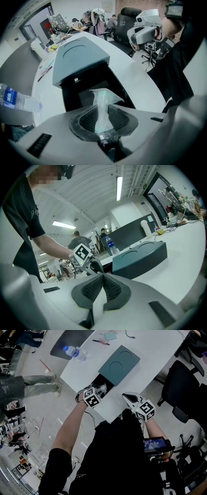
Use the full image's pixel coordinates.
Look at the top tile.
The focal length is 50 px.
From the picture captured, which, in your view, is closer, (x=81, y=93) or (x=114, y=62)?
(x=81, y=93)

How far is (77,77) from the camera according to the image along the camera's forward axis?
0.106 m

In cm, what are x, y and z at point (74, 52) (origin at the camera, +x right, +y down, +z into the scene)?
(-9.1, -9.4, 12.5)

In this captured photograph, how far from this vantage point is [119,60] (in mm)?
196

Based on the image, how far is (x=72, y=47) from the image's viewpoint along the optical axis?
0.140 metres

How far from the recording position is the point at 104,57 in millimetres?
106

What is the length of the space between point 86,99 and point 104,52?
0.139m

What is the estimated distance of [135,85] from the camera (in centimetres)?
14.7

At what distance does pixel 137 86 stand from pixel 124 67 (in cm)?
8.6

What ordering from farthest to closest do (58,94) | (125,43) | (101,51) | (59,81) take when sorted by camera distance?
(125,43), (58,94), (101,51), (59,81)

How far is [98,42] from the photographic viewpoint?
11.20 inches

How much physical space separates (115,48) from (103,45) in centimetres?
8.0

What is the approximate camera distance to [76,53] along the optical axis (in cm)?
11.9

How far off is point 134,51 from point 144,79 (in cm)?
68.4

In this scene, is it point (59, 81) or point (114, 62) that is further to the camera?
point (114, 62)

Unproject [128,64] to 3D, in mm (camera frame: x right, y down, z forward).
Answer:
(110, -76, 188)

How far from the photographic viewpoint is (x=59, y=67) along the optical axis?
98mm

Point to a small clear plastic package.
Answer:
(102, 106)
